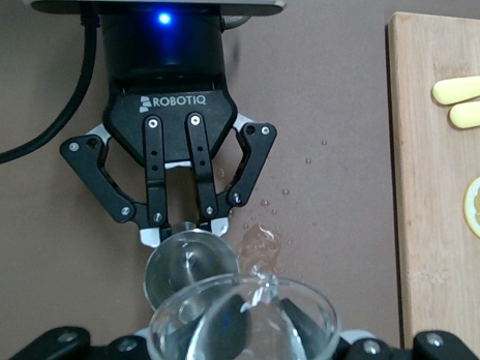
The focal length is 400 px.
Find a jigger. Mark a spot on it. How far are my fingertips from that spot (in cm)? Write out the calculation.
Where the fingertips would meet: at (262, 310), depth ≈ 16.4 cm
Jigger: at (188, 267), depth ≈ 19.7 cm
Forward = object depth − fingertip depth = 19.7 − 16.4 = 3.3 cm
Right of the fingertips ≈ -3.9 cm
Down from the fingertips ≈ -0.9 cm
Straight-line distance = √(forward² + right² + down²) = √(3.3² + (-3.9)² + (-0.9)²) = 5.2 cm
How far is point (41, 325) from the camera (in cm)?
29.5
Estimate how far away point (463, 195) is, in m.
0.339
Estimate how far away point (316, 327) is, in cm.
12.0
